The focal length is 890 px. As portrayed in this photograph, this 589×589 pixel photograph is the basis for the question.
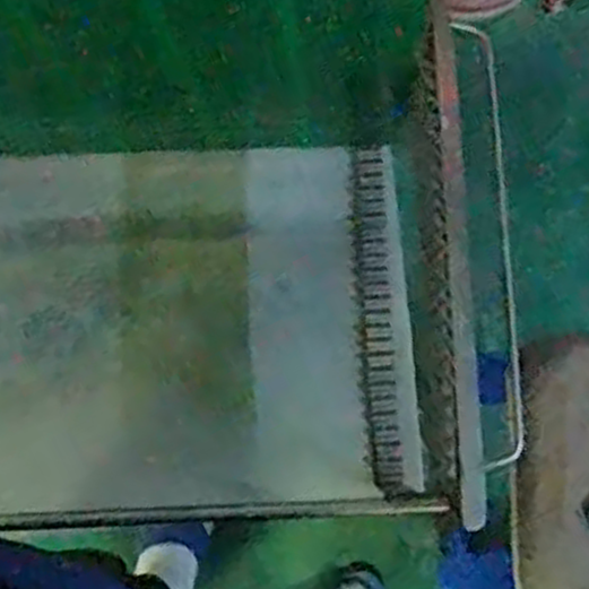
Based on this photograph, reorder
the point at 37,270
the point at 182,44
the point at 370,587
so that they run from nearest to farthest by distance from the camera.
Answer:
the point at 182,44 → the point at 37,270 → the point at 370,587

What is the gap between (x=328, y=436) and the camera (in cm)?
84.2

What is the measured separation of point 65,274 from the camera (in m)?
0.902

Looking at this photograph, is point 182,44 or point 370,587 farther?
point 370,587

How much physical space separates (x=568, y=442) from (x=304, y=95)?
0.443 m

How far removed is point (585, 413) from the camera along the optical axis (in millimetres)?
919

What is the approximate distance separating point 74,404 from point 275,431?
0.198 meters

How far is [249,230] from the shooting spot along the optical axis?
0.891m

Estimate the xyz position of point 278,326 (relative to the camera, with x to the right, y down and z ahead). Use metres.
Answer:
(-0.015, 0.031, 0.869)

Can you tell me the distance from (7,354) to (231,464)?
0.250 metres

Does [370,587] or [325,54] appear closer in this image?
[325,54]

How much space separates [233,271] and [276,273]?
4.3cm

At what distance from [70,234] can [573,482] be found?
0.569m

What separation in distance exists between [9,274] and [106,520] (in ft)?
1.147

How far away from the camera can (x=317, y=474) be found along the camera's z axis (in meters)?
0.838

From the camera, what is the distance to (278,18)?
79.5 cm

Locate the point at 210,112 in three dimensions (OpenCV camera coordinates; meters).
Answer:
(-0.081, -0.177, 0.870)

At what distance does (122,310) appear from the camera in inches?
34.95

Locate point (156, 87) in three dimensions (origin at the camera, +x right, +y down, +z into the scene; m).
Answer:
(-0.130, -0.195, 0.842)

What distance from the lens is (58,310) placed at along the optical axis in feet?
2.934

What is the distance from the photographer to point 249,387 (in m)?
0.856

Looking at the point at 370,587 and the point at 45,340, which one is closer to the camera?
the point at 45,340

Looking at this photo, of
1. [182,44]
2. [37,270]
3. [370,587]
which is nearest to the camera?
[182,44]
